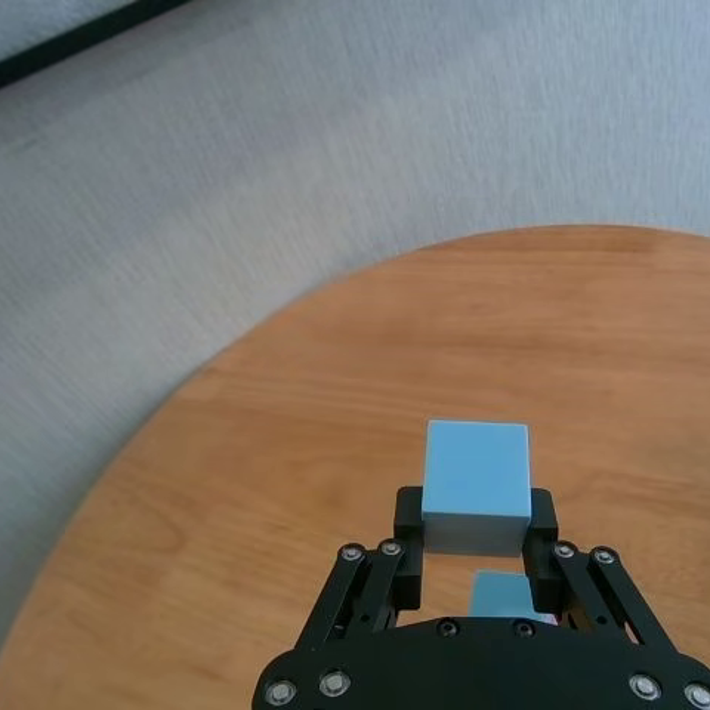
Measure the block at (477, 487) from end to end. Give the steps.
True size ≈ 3.8 cm
Edges: (474, 554), (480, 423)
Size in pixels = √((480 − 474)² + (554 − 423)²) = 131 px
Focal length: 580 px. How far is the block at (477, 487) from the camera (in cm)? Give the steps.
Depth = focal length × true size / size in pixels = 580 × 3.8 / 131 = 16.8 cm
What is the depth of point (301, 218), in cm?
49.7
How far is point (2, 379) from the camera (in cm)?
40.5
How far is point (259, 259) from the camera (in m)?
0.49
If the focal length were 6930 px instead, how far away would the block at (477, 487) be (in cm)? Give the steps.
Depth = focal length × true size / size in pixels = 6930 × 3.8 / 131 = 201.0 cm
